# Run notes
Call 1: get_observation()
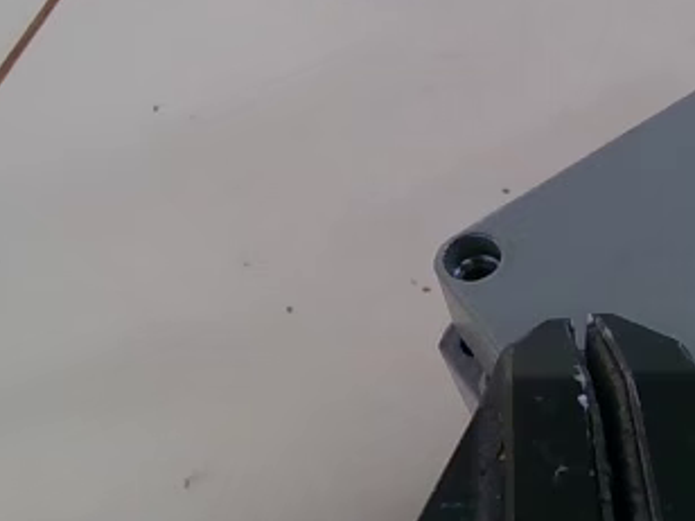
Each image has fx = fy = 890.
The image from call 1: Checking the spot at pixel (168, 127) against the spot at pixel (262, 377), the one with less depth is the spot at pixel (262, 377).
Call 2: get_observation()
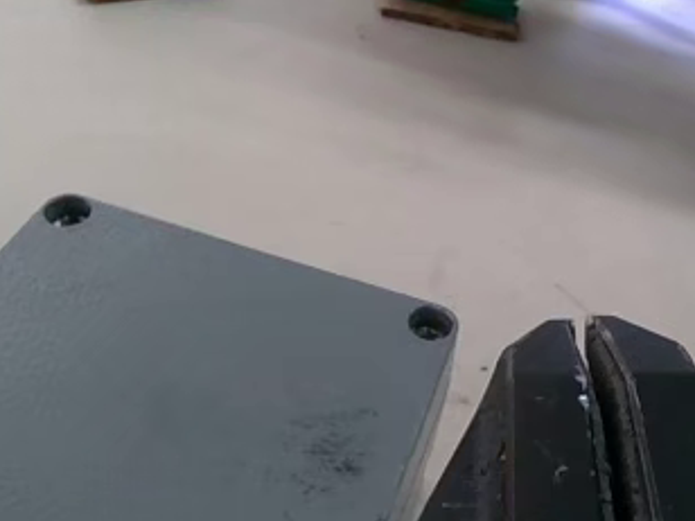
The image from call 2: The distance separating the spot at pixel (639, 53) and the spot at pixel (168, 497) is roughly 26.0 cm.
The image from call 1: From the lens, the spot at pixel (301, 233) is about 19.7 cm away.
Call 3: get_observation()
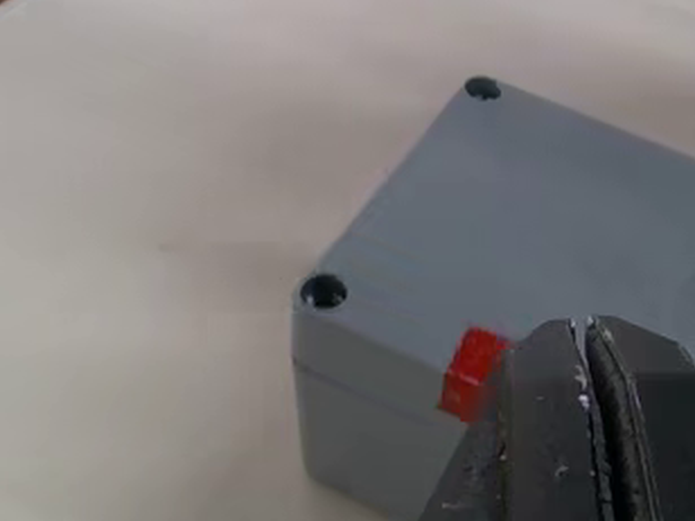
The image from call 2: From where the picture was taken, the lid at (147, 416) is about 13.6 cm away.
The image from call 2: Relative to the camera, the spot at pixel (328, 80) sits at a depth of 28.9 cm.
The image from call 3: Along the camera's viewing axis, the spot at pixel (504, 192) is 16.0 cm out.
